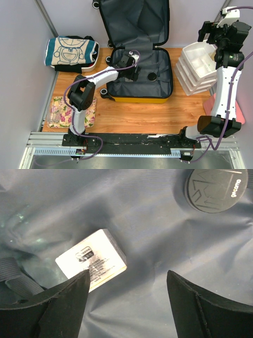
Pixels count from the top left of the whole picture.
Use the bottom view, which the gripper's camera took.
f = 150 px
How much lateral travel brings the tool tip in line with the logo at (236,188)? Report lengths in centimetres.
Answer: Probably 12 centimetres to the right.
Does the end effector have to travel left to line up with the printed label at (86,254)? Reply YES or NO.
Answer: YES
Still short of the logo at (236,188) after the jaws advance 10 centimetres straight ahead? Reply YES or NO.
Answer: NO
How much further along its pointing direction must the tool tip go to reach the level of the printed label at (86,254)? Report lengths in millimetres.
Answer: About 14 millimetres along the axis.
